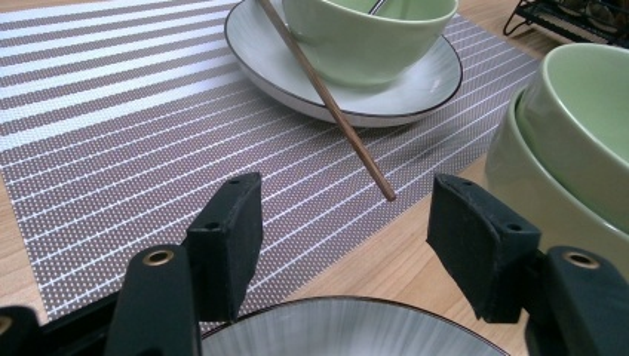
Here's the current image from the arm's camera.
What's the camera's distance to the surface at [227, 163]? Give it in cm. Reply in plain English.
Maybe 19.1 centimeters.

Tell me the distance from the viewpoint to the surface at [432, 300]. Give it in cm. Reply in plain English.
It's about 15.9 centimeters away.

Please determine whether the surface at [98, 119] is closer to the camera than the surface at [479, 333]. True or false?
false

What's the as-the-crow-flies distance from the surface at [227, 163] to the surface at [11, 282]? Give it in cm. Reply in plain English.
Looks like 10.8 centimeters.

